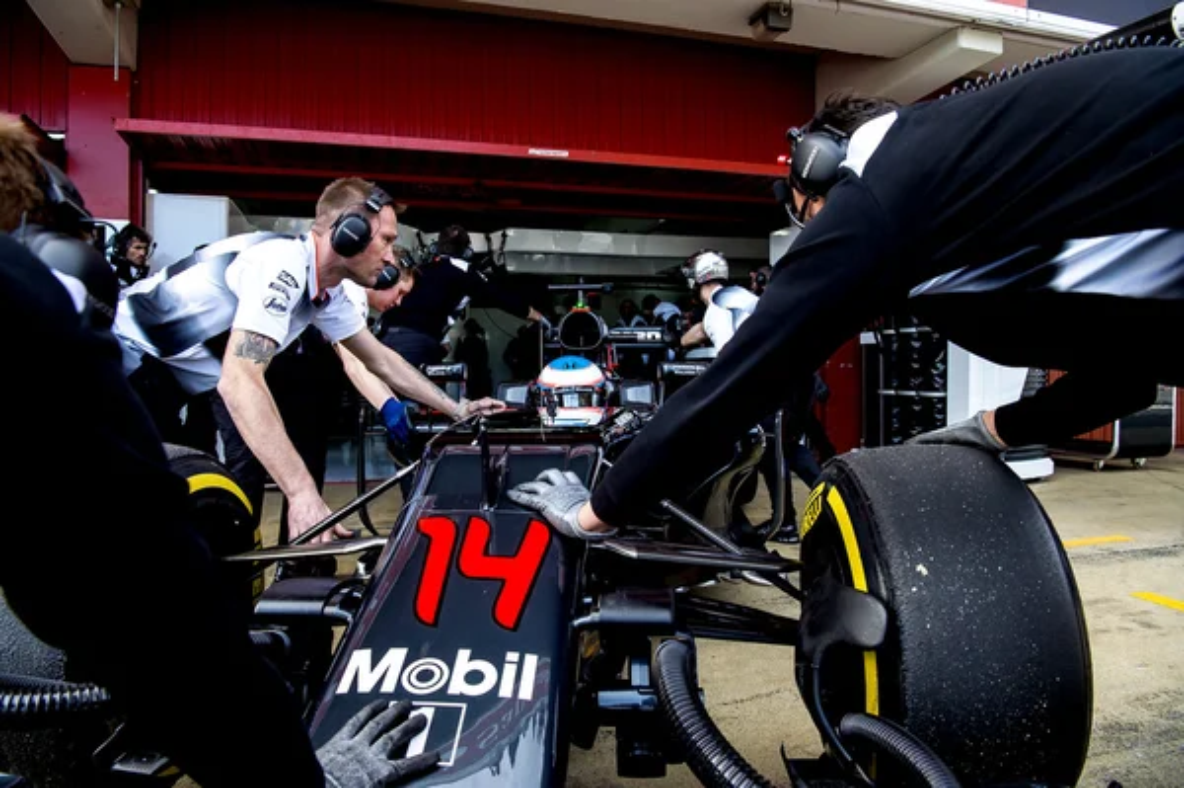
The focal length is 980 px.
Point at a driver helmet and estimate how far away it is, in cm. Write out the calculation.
Position in the image: (573, 392)
Edge pixels: (539, 372), (604, 407)
Span in pixels = sqrt((604 - 539)^2 + (407 - 372)^2) = 74 px
True span ≈ 22.6 cm
Distance = focal length * true span / span in pixels = 980 * 22.6 / 74 = 299.3 cm
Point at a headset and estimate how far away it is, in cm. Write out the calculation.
Position in the image: (72, 247)
Edge pixels: (38, 157), (107, 326)
Span in pixels = sqrt((107 - 38)^2 + (326 - 157)^2) = 183 px
True span ≈ 24.4 cm
Distance = focal length * true span / span in pixels = 980 * 24.4 / 183 = 130.7 cm
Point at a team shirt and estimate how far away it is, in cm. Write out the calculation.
Position in the image: (229, 303)
Edge pixels: (115, 332), (364, 295)
Span in pixels = sqrt((364 - 115)^2 + (332 - 295)^2) = 252 px
True span ≈ 67.1 cm
Distance = focal length * true span / span in pixels = 980 * 67.1 / 252 = 260.9 cm
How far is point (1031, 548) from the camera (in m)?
1.559
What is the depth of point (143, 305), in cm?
262.2
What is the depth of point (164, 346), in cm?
262.8
